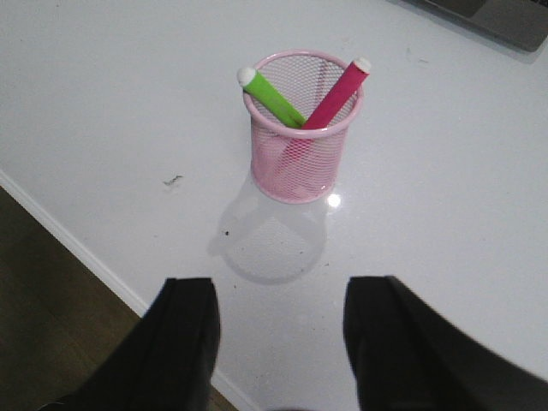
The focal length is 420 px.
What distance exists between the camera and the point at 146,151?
407 mm

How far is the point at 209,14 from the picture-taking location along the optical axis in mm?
525

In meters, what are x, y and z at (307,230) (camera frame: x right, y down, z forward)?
(0.032, 0.030, 0.364)

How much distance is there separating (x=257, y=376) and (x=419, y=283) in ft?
0.483

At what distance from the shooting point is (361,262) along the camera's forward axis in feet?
1.147

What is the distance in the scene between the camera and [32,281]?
1.124 m

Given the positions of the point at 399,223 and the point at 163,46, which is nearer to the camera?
the point at 399,223

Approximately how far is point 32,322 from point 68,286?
0.376 ft

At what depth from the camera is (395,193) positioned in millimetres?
387

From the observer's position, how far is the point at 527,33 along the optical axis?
503 millimetres

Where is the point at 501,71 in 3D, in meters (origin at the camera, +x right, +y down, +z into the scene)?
(0.258, -0.139, 0.478)

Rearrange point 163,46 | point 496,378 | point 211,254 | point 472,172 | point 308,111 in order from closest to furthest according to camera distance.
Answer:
point 496,378 → point 211,254 → point 308,111 → point 472,172 → point 163,46

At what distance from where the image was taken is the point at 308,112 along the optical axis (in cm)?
37.4

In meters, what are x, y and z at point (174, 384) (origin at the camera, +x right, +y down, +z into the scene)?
(-0.018, 0.034, 0.077)

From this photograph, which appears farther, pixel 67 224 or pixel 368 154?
pixel 368 154

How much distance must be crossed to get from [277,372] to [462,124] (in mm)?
306

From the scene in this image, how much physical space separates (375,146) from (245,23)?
233 millimetres

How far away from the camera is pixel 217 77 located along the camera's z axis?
46.5 centimetres

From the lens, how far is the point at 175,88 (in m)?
0.454

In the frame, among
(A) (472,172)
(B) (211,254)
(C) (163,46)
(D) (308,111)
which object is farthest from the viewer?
(C) (163,46)

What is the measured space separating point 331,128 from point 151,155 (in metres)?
0.193

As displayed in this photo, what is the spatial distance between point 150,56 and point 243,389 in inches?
14.33

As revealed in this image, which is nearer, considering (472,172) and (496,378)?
(496,378)
